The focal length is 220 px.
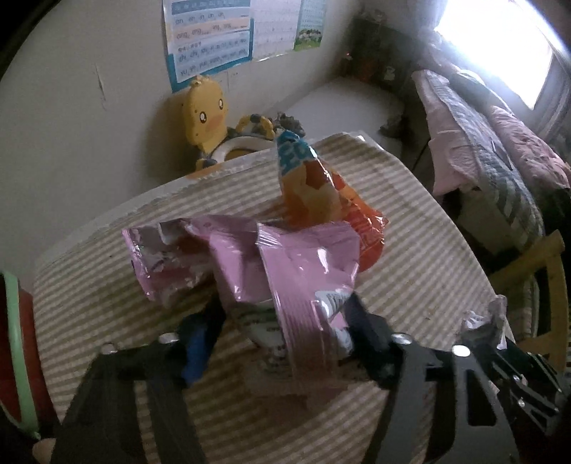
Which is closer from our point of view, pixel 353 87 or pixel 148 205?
pixel 148 205

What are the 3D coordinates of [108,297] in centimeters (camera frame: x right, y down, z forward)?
(-16.0, 5.0, 14.6)

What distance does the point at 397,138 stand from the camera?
1.133 meters

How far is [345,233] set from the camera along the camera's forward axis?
0.118 meters

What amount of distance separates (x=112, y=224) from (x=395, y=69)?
8.067 ft

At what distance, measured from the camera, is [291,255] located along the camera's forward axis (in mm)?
99

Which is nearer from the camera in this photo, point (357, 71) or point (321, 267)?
point (321, 267)

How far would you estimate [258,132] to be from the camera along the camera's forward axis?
708 mm

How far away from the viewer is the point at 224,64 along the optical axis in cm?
53.6

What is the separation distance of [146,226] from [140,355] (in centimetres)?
11.5

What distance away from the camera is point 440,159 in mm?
402

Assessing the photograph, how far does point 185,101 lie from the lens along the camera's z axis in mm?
454

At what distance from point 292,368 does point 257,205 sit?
0.160 metres

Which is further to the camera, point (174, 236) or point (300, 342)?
point (174, 236)

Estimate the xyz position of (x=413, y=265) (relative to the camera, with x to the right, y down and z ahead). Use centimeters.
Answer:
(12.9, 2.4, 19.6)

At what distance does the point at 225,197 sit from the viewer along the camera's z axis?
0.209m

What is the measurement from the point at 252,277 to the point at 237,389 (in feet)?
0.334

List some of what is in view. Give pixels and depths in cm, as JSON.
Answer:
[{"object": "orange bag", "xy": [321, 196], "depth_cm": 15.2}, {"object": "pink wrapper", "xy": [296, 271], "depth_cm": 9.1}]
